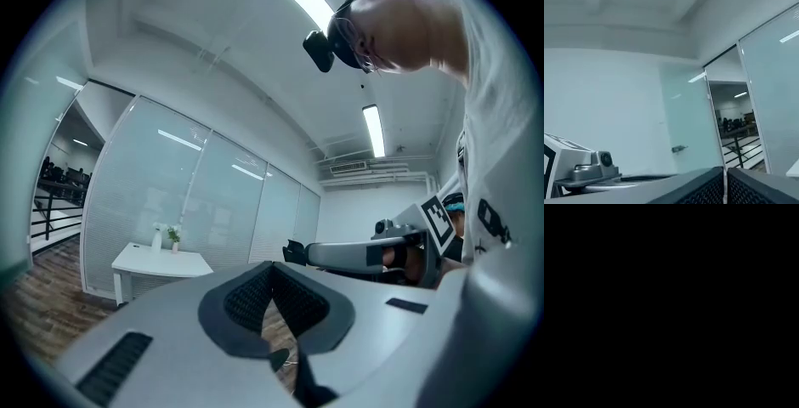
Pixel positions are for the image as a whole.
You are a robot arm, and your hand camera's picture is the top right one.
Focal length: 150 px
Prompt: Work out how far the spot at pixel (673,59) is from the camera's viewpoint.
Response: 2.38 m

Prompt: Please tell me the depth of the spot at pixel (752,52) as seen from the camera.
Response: 1.61 m

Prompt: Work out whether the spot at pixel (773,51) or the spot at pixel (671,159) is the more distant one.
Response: the spot at pixel (671,159)

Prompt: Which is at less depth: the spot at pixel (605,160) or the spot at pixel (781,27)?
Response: the spot at pixel (605,160)

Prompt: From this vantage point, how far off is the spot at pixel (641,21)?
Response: 2.34 m

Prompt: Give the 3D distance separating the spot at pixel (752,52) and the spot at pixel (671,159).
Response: 1.77 m

